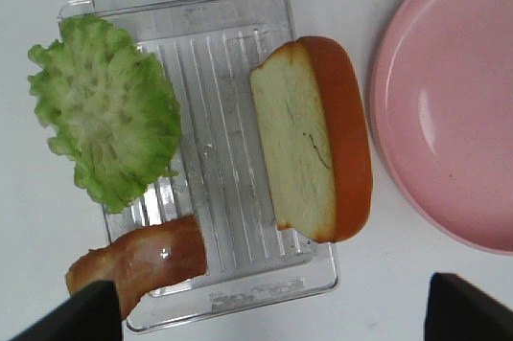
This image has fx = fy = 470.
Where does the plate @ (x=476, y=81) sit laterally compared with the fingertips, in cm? 15.1 centimetres right.
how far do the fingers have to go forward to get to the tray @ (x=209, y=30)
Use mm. 239 millimetres.
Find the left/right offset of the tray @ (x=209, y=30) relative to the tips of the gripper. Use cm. 3.8 centimetres left.
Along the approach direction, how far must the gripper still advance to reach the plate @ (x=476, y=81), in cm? 24.3 centimetres.
